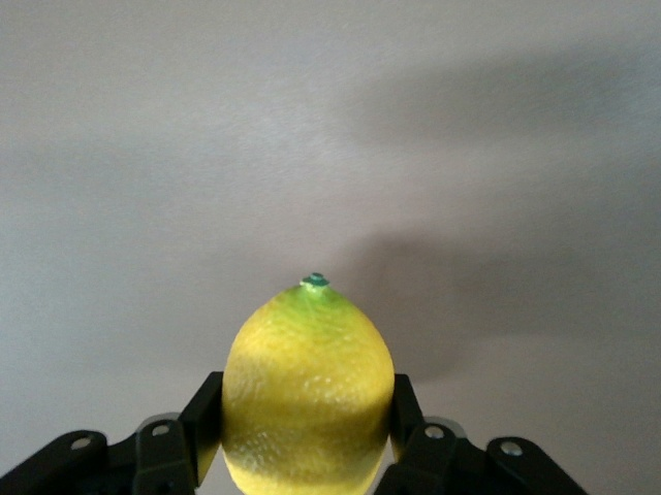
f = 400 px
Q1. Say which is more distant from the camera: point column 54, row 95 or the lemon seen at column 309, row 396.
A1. Point column 54, row 95.

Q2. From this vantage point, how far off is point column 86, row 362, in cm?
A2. Approx. 27.0 cm.

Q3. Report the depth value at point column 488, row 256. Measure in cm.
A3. Approx. 20.0 cm.

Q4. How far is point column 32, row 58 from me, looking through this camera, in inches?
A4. Approx. 8.4 in.

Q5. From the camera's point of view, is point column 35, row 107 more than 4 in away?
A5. Yes.

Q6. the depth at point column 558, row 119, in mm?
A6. Approx. 177 mm.

